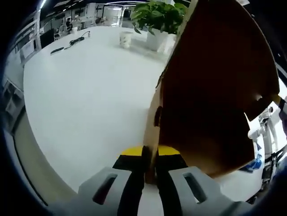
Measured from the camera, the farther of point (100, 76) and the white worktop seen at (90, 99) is point (100, 76).
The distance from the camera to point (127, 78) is 270 millimeters.
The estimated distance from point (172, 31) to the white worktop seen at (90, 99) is 444 millimeters.
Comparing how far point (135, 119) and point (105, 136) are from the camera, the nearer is point (105, 136).
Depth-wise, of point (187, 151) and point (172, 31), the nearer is point (187, 151).
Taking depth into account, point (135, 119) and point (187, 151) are 128 millimeters apart.
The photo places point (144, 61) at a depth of 356 millimeters.
